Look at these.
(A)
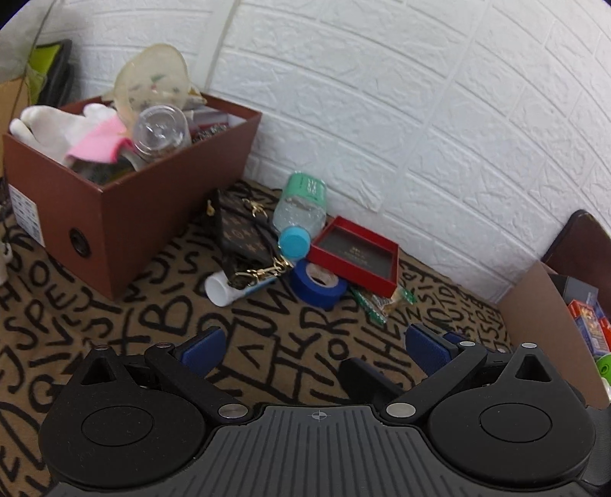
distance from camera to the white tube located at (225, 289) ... 8.7 inches.
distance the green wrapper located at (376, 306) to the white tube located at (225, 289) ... 6.4 inches.
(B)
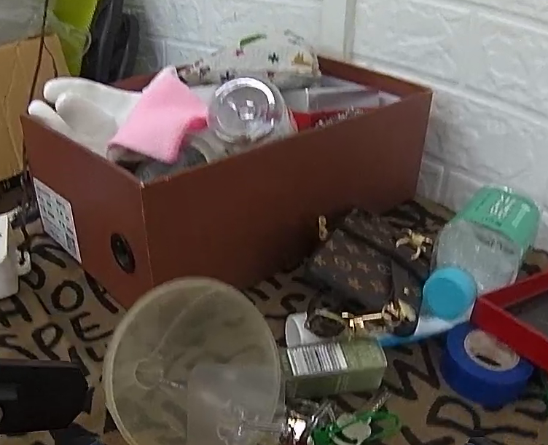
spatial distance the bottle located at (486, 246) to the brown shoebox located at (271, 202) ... 5.6 inches.
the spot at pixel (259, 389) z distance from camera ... 9.8 inches.
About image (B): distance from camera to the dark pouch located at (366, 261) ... 13.1 inches.
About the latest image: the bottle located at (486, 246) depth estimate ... 13.3 inches.
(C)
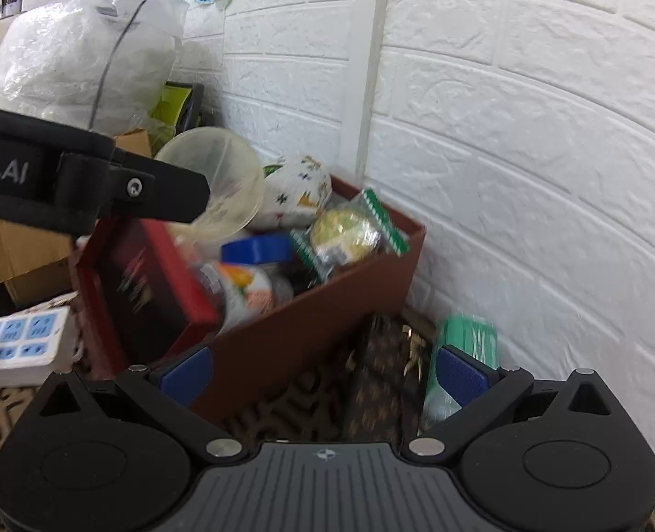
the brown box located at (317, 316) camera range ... 9.9 inches.
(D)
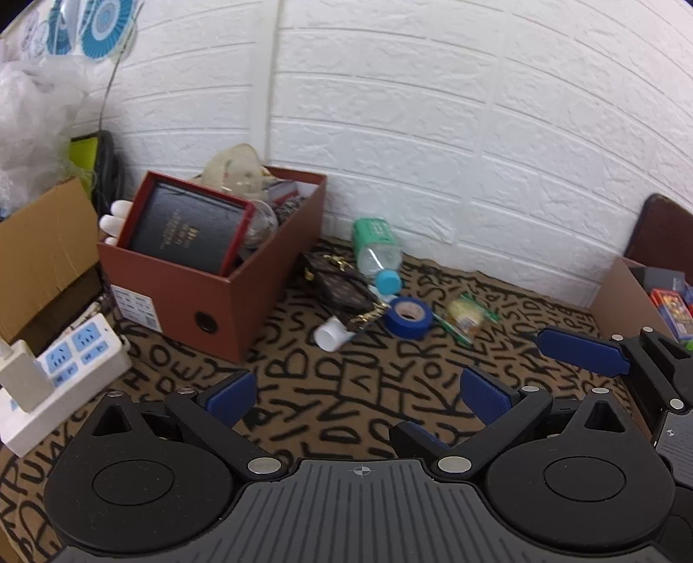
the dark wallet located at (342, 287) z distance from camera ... 14.1 inches.
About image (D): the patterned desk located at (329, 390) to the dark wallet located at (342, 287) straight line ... 4.6 inches.
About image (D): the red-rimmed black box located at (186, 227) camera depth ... 11.2 inches.
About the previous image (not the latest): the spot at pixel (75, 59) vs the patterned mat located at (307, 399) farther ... The spot at pixel (75, 59).
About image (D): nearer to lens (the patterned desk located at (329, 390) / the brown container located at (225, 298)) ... The brown container.
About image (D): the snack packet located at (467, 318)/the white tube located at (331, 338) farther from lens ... The snack packet.
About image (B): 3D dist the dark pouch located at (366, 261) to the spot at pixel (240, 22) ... 16.1 inches.
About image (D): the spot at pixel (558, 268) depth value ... 19.3 inches.
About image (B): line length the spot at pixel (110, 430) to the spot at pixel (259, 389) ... 3.4 inches.
